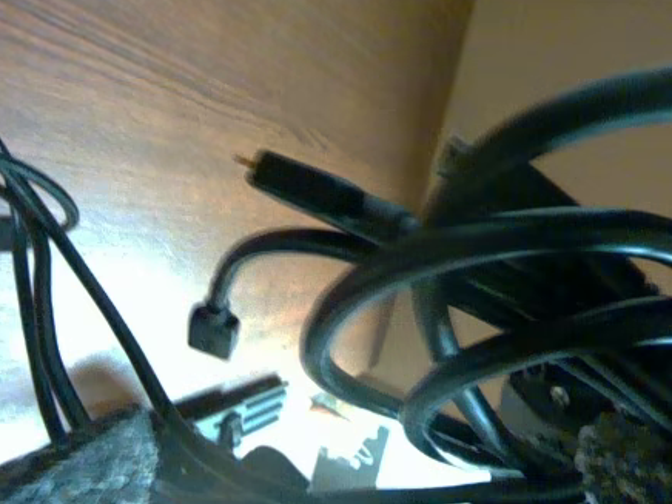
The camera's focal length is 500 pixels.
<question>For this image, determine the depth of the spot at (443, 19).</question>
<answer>0.831m</answer>
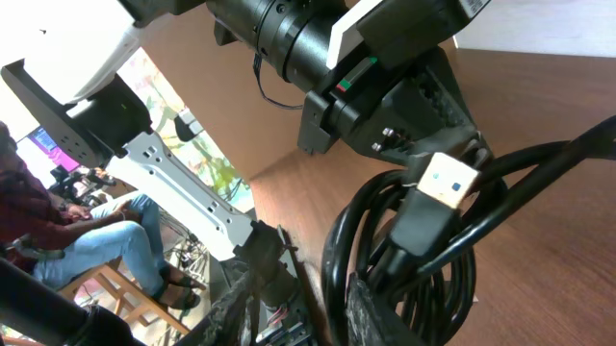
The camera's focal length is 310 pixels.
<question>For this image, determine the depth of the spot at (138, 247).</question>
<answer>1.607m</answer>
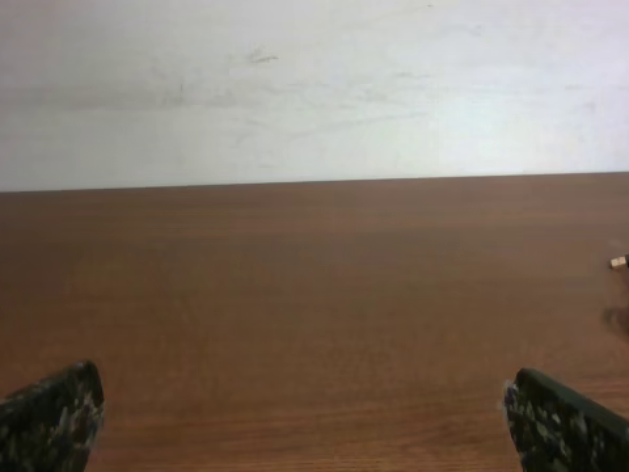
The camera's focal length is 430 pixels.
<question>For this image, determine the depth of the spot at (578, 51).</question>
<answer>0.551m</answer>
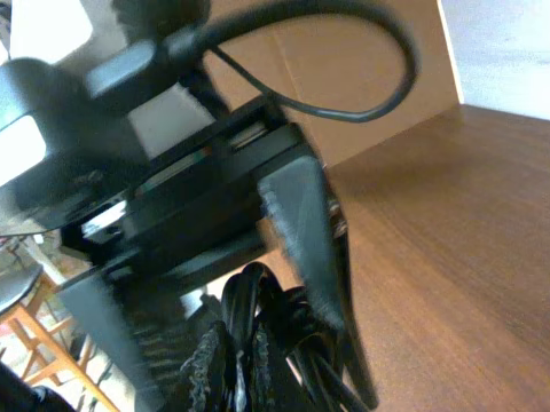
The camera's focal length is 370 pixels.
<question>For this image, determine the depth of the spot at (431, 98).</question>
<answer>1.029m</answer>
